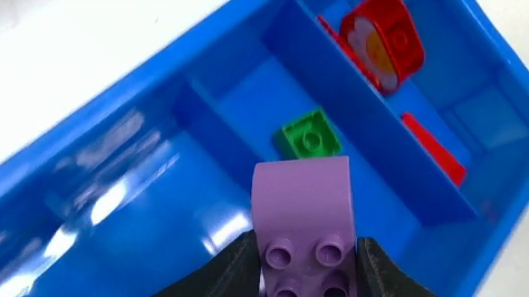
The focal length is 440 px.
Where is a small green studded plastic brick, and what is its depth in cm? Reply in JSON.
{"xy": [308, 136], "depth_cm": 28.0}
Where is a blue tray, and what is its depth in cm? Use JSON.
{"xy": [123, 200], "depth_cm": 24.3}
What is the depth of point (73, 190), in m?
0.204
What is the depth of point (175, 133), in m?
0.257
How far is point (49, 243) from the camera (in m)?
0.223
